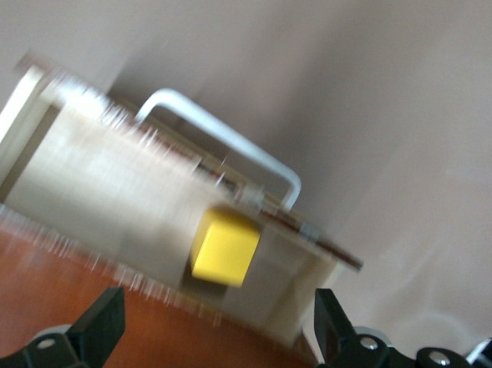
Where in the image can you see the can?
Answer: not in frame
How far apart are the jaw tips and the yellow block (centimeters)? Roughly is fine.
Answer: 14cm
